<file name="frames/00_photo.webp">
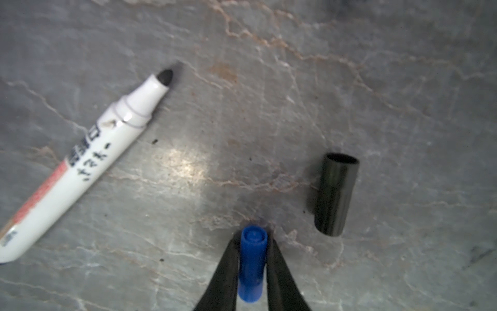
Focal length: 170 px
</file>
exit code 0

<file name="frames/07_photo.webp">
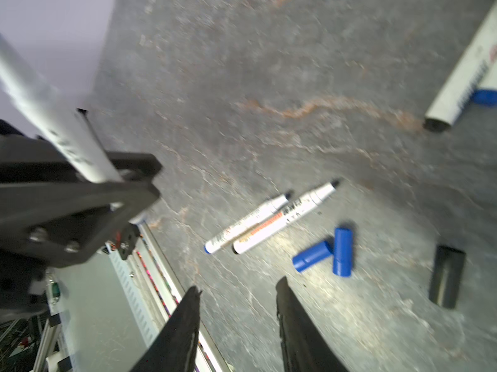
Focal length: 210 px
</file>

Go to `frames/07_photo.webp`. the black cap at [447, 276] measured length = 3.6 cm.
